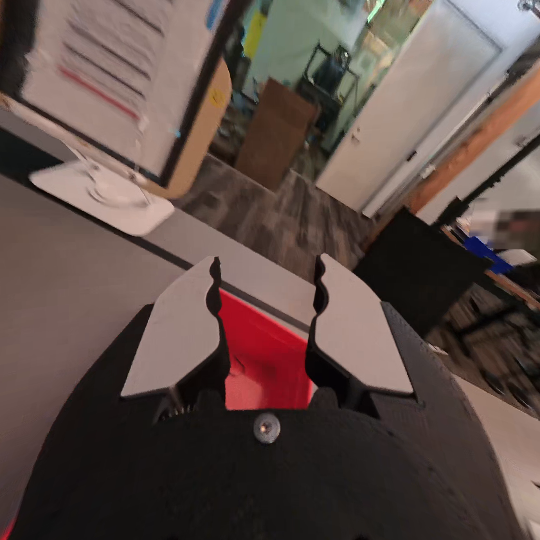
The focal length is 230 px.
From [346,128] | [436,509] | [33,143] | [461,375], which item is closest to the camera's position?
[436,509]

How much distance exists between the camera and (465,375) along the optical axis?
2176 millimetres

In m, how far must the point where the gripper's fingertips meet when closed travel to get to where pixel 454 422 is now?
0.11

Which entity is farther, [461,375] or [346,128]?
[346,128]

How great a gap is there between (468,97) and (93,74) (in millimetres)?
4246

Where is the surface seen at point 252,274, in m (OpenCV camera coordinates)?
(-0.044, 0.010, 0.574)

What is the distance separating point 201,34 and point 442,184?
9.294ft

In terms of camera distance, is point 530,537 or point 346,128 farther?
point 346,128

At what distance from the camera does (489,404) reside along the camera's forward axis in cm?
77.2

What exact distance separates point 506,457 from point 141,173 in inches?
44.66

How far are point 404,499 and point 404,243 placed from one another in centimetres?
83.1

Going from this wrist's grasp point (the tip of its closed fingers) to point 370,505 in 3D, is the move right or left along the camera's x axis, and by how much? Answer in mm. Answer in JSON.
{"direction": "right", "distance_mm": 19}

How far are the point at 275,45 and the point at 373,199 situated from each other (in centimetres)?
365.7

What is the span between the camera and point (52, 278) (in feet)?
1.13

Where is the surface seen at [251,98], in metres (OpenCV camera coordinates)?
(-0.413, -3.746, 4.934)

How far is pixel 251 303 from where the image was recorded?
50.8cm

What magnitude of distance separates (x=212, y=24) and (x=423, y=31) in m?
3.86

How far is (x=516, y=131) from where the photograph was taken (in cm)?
341.7

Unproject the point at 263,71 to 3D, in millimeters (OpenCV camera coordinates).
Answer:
(-143, -4109, 4698)

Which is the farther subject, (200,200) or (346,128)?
(346,128)

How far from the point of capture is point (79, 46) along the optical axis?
0.32 metres

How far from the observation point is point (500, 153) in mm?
3600

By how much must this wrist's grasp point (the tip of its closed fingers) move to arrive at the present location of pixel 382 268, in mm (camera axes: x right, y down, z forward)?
(390, 1, 634)

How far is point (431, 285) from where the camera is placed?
2.683 ft

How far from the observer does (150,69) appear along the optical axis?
33.2cm

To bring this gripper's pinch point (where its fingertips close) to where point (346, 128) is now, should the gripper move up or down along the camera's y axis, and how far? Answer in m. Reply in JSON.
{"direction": "up", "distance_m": 2.326}

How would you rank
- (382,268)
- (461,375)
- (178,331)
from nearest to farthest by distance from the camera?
(178,331)
(382,268)
(461,375)
